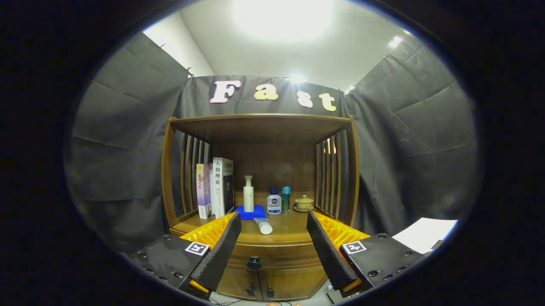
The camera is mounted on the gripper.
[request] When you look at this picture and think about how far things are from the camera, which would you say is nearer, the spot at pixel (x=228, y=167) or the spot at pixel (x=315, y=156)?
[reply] spot at pixel (x=228, y=167)
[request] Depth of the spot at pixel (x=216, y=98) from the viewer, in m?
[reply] 1.249
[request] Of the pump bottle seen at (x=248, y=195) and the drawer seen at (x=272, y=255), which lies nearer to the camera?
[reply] drawer
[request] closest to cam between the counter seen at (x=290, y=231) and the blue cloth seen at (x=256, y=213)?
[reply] counter
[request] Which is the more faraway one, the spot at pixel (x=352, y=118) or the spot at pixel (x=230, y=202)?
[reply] spot at pixel (x=230, y=202)
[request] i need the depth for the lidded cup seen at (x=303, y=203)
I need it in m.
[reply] 0.553
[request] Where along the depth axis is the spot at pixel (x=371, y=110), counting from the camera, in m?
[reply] 1.055
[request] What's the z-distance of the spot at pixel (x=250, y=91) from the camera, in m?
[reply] 1.357
